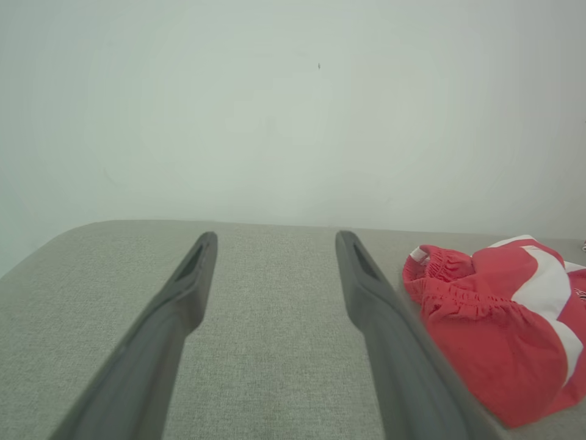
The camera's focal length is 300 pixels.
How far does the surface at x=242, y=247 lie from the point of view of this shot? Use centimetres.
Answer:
approximately 39.0 centimetres
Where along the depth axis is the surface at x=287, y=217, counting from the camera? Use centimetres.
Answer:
approximately 63.9 centimetres
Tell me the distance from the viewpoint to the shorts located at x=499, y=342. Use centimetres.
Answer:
approximately 22.6 centimetres
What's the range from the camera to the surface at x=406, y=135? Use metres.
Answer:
approximately 0.594 metres
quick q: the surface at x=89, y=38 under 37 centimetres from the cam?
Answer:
no
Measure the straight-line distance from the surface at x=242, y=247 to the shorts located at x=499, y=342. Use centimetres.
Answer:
approximately 28.5 centimetres
